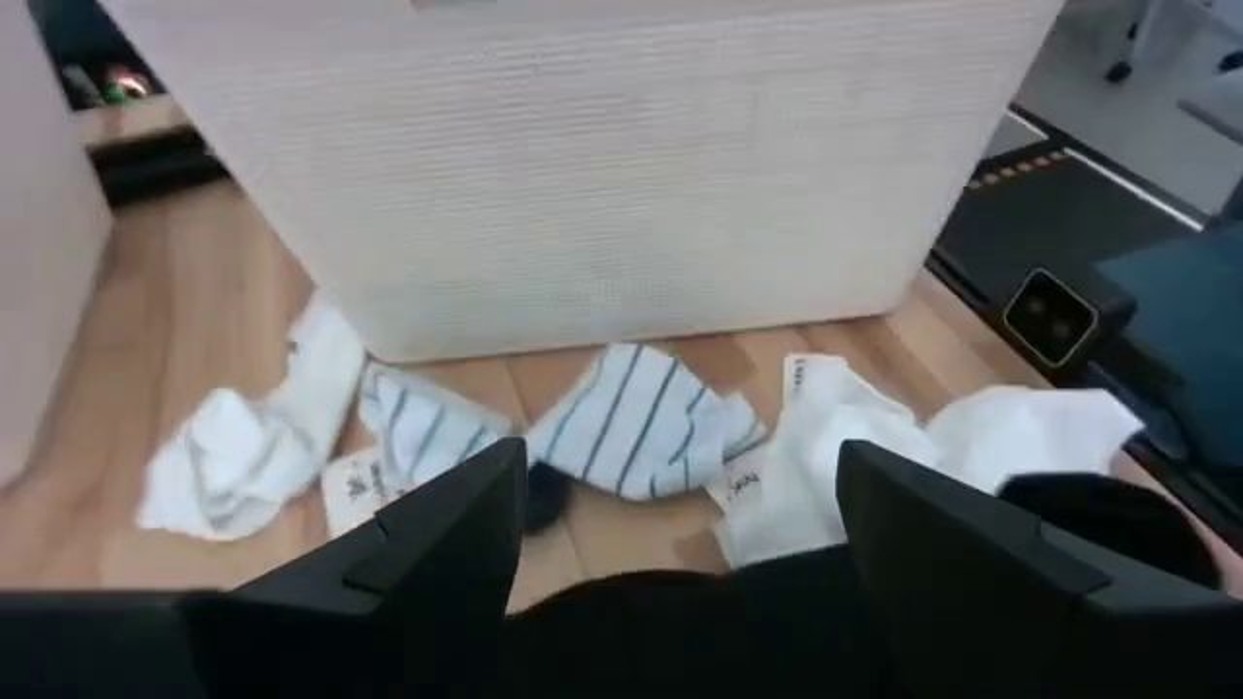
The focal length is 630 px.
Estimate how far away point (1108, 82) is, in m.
2.017
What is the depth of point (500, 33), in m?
0.225
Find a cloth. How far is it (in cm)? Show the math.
Position in the image: (243, 457)
Endpoints: (211, 392), (306, 486)
Apparent size = √((306 − 211)² + (486 − 392)²) = 134 px
Actual size ≈ 7.2 cm
Distance from the camera = focal length × actual size ÷ apparent size = 630 × 7.2 ÷ 134 = 33.9 cm
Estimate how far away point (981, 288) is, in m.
0.392
